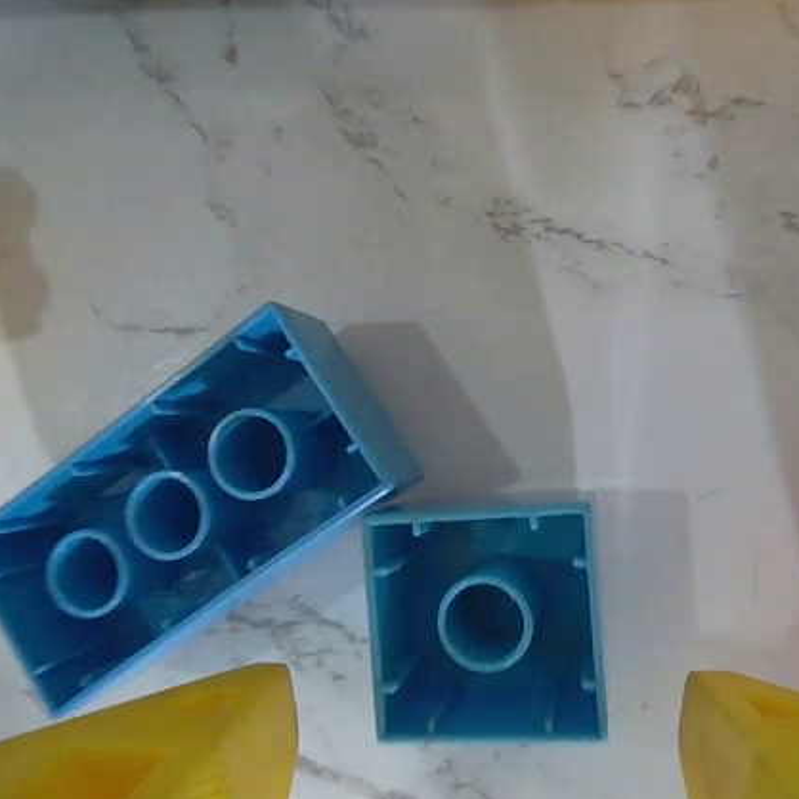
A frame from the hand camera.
Q1. What's the approach distance from the fingertips to the blue lego near 253,457 (centimeters)?
A1. 3.0

Q2. What's the sideways correction so the jaws line up with the blue lego near 253,457 (centimeters)? Count right as positive.
A2. -3.6

Q3. camera image wise should i go up or down to be aiming at the blue lego near 253,457
A3. up

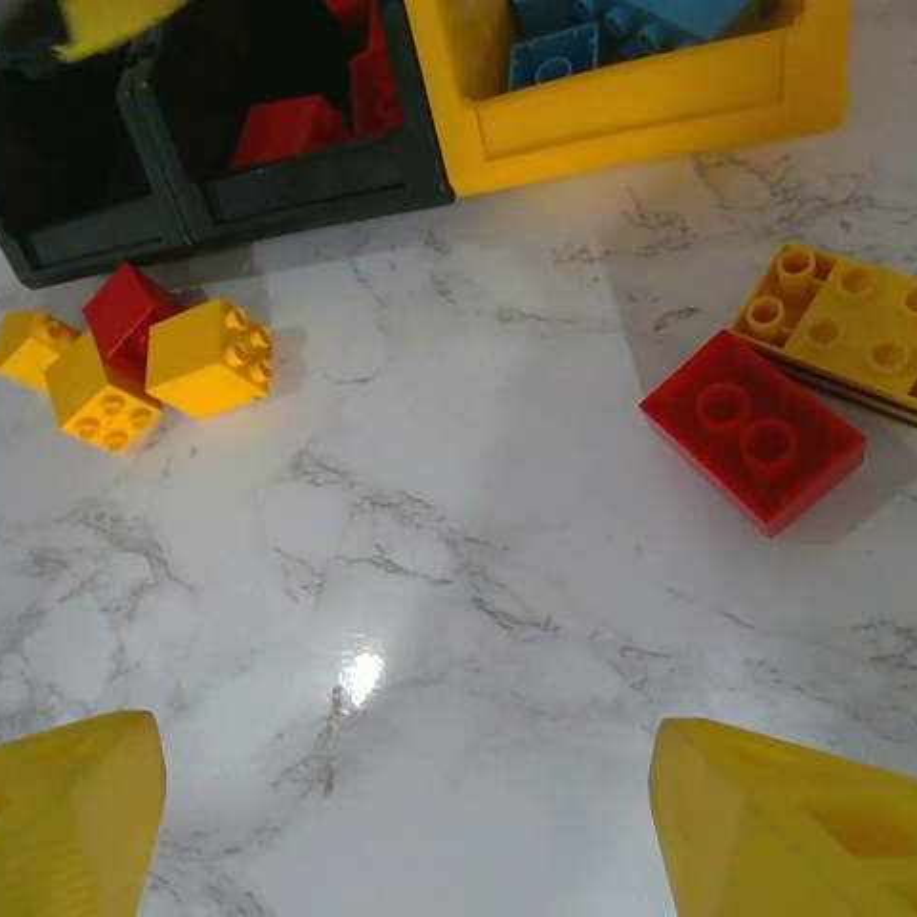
Q4. What's the approach distance from the fingertips to the red lego near 757,434 (centimeters)?
A4. 11.5

Q5. What's the sideways correction so the jaws line up with the red lego near 757,434 (centimeters)? Positive means right.
A5. 9.2

Q6. camera image wise should i go up or down to be aiming at the yellow lego near 914,348
A6. up

